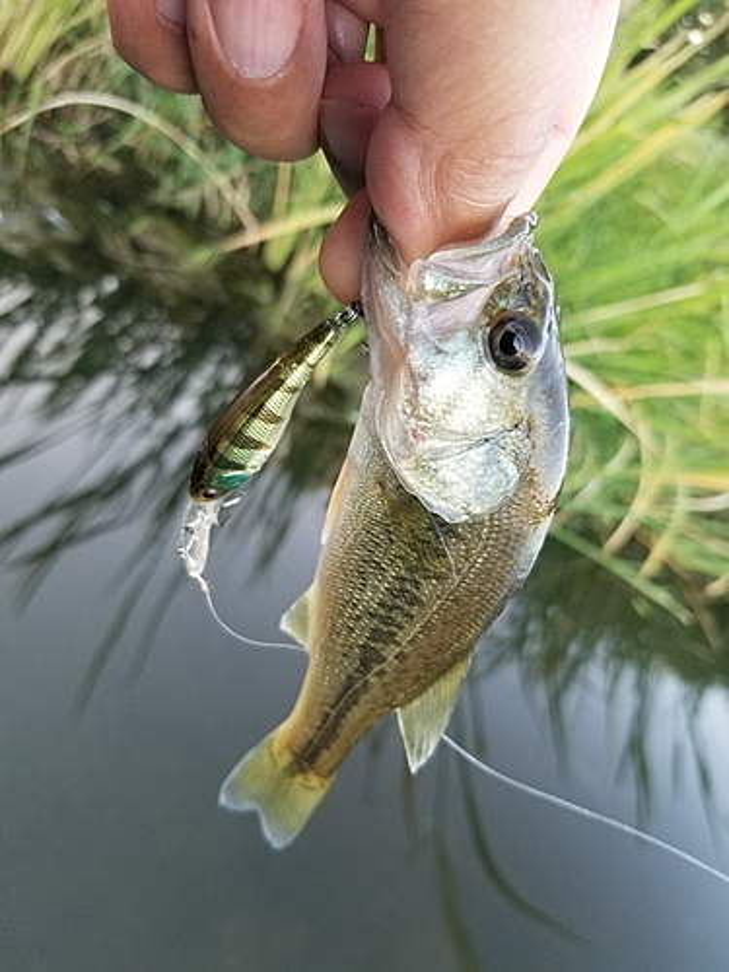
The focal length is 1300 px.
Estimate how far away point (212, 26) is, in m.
0.238
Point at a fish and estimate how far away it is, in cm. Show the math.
Position in the image: (424, 512)
Edges: (284, 844), (529, 214)
Size in pixels = √((529 − 284)² + (844 − 214)²) = 676 px
Physical size ≈ 13.7 cm
Depth = focal length × physical size / size in pixels = 1300 × 13.7 / 676 = 26.3 cm
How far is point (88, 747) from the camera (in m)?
0.336
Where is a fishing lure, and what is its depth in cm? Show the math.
Position in the image: (251, 438)
Edges: (177, 551), (356, 302)
Size in pixels = √((356 − 177)² + (551 − 302)²) = 307 px
Physical size ≈ 5.7 cm
Depth = focal length × physical size / size in pixels = 1300 × 5.7 / 307 = 24.1 cm
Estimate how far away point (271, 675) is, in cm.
37.7
